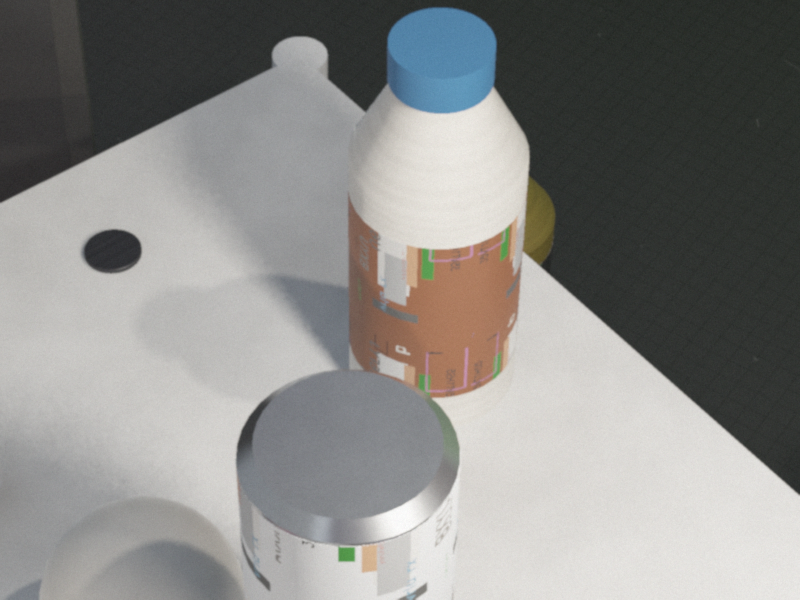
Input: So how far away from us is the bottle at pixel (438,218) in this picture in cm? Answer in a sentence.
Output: I'd estimate 64.2 cm.
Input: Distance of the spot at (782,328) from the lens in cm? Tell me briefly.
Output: 118.3 cm or so.
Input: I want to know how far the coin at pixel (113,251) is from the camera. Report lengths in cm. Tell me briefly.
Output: 75.8 cm from the camera.
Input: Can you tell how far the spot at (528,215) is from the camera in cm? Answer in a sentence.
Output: That's 108.0 cm.
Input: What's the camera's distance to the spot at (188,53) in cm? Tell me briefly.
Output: 132.6 cm.
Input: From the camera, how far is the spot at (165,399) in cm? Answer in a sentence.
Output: It's about 71.7 cm away.
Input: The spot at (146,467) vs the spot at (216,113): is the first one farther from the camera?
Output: no
